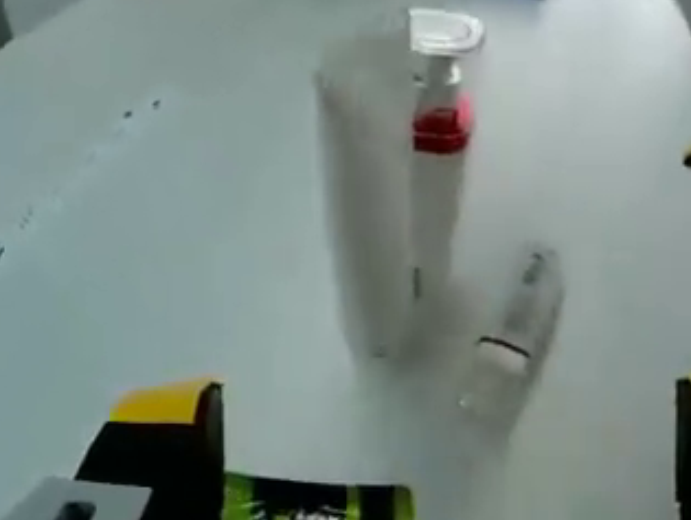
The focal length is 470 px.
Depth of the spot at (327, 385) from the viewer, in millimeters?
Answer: 250 millimeters.
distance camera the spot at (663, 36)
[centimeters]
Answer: 53.3 centimeters.
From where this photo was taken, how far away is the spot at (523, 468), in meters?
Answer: 0.209 meters.
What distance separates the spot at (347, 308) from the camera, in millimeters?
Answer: 196 millimeters.
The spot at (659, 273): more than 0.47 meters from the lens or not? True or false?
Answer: False.
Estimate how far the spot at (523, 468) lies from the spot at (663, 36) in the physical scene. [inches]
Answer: 27.0 inches.
